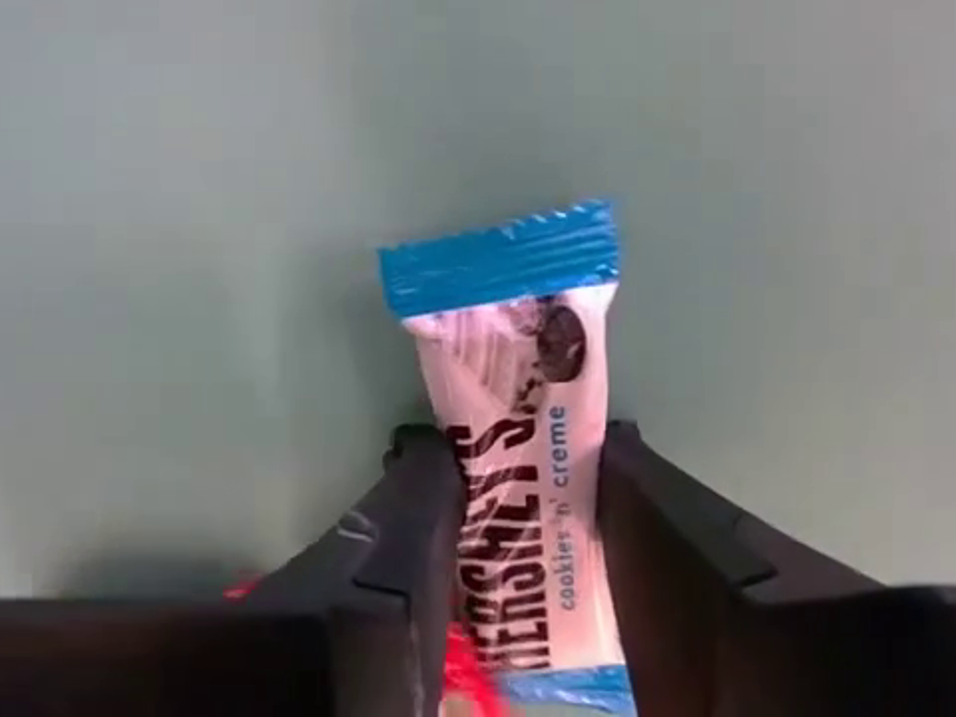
Operator: How far do the fingertips need to slide left or right to match up with the blue-and-white bar @ (520, 478)?
Robot: 0.4 centimeters to the left.
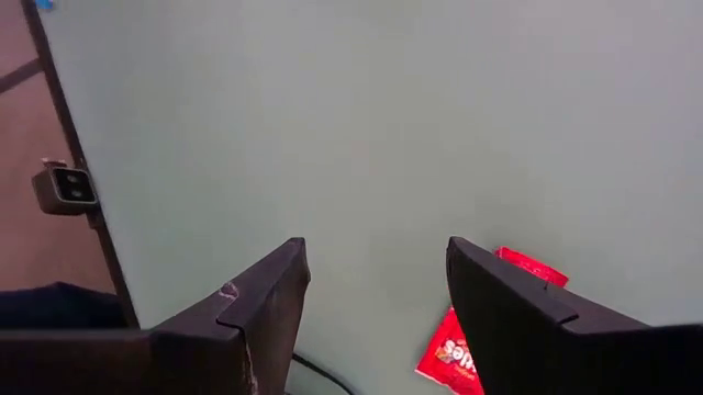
Operator: How far do the fingertips need to slide left or right to match up with the red packet @ (456, 346)?
Robot: 8.7 centimeters to the right.
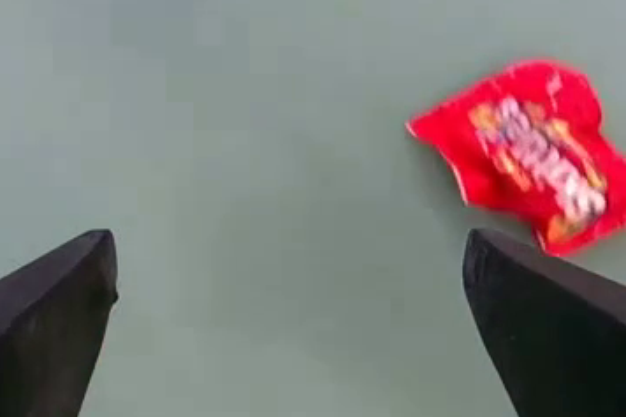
Operator: How far do the fingertips need to slide left or right to match up with the loose red packet?
Robot: 10.4 centimeters to the right.
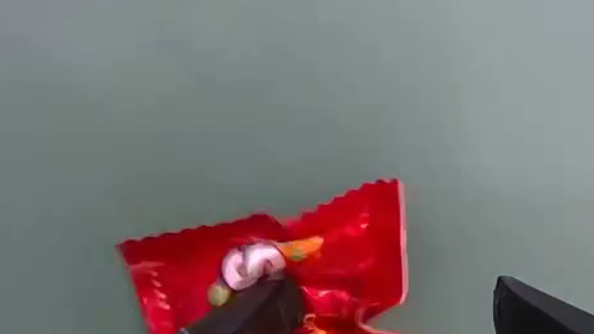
Operator: How far do the fingertips need to slide left or right to match up with the red packet @ (322, 321)?
Robot: 1.9 centimeters to the left.
